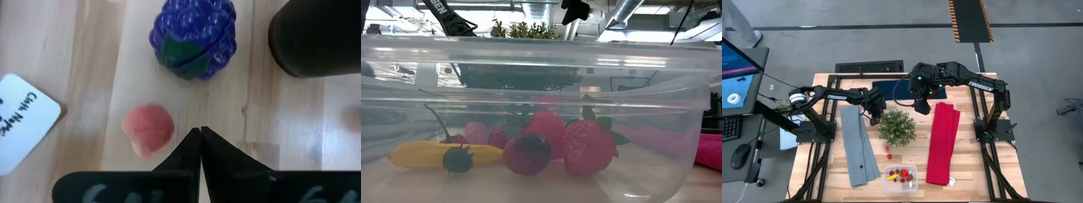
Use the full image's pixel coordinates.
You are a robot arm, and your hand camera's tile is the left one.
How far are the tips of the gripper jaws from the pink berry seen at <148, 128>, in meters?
roughly 0.030 meters
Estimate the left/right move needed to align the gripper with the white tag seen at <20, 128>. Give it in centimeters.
9.9 centimeters to the left
